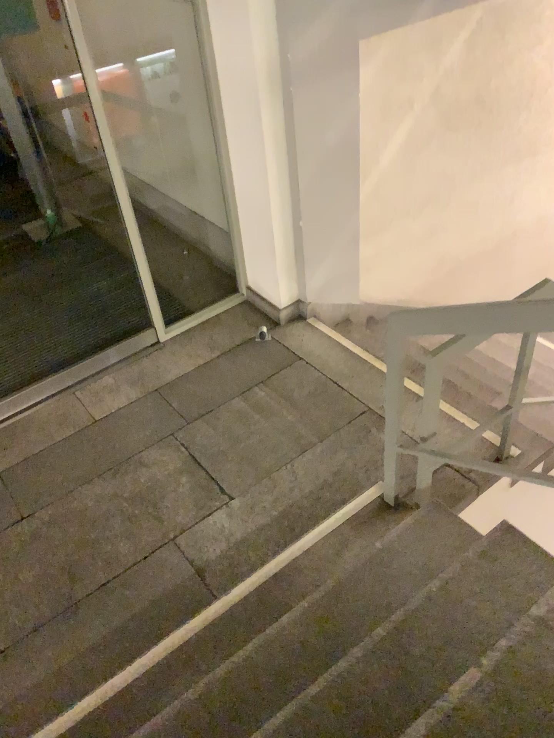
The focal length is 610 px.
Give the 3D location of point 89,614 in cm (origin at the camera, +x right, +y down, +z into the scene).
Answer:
(-73, 100, 242)

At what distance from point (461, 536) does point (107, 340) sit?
2.53 m

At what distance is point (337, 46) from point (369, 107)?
1.57 ft

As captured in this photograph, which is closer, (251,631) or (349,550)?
(251,631)

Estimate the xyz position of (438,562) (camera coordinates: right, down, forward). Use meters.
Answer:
(0.55, 0.67, 2.06)

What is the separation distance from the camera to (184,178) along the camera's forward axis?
13.8 feet

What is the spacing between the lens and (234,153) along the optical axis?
3275 millimetres

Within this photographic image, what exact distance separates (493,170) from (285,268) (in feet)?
6.32

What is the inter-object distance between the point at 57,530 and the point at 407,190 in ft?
9.38

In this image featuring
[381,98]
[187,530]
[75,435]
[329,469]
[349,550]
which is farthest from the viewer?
[381,98]

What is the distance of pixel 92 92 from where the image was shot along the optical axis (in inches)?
111

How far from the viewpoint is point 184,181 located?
4215 mm

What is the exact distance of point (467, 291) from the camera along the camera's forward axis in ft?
15.9

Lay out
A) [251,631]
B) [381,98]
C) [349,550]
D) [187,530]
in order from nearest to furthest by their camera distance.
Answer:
[251,631] → [349,550] → [187,530] → [381,98]

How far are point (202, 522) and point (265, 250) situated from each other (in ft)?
5.48

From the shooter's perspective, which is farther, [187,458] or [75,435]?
[75,435]

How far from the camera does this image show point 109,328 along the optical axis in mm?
3939

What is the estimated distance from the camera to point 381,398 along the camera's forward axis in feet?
10.2

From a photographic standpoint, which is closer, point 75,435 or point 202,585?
point 202,585

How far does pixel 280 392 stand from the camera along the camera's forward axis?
3.31 m

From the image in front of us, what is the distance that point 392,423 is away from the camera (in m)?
2.34

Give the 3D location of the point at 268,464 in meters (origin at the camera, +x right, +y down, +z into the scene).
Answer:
(-0.03, 0.49, 2.92)

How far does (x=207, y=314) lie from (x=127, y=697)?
2.32m
